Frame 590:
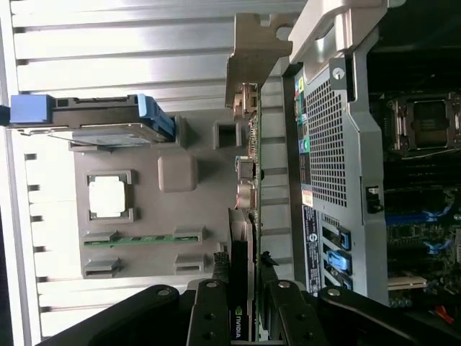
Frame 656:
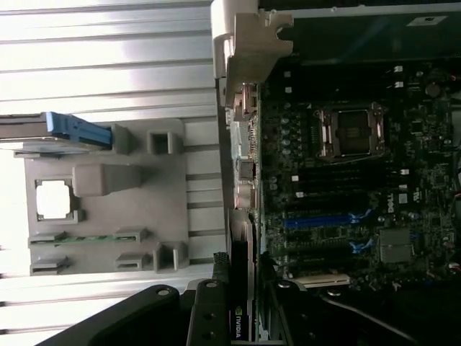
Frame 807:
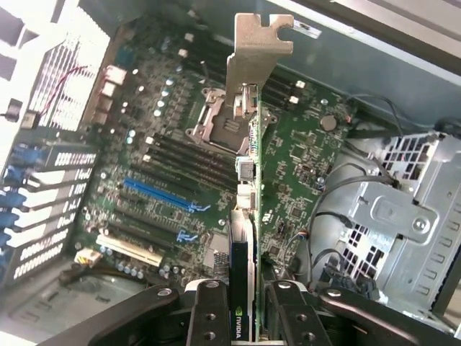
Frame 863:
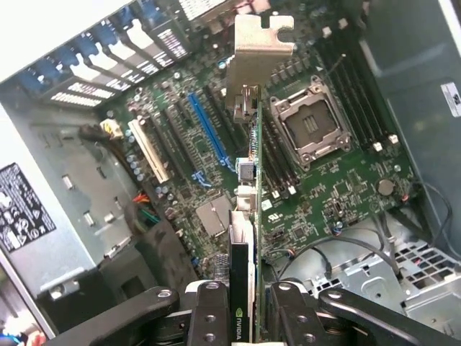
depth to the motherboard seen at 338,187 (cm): 36.3
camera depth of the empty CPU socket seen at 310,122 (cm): 35.1
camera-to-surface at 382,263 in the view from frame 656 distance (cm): 39.2
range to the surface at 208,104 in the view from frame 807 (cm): 35.9
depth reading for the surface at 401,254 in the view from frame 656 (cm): 38.6
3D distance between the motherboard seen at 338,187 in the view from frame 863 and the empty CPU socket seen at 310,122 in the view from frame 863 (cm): 9.1
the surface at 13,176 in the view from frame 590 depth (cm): 36.5
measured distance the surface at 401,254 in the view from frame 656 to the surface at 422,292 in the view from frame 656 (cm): 5.7
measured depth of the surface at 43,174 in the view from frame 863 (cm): 23.4
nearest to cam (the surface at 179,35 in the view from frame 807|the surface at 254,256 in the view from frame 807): surface at 254,256 in the view from frame 807
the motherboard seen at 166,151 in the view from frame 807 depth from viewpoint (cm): 36.2
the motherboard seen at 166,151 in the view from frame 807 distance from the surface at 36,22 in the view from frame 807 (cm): 24.4
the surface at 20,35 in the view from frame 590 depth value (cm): 36.2
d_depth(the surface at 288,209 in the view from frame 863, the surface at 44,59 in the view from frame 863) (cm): 13.4
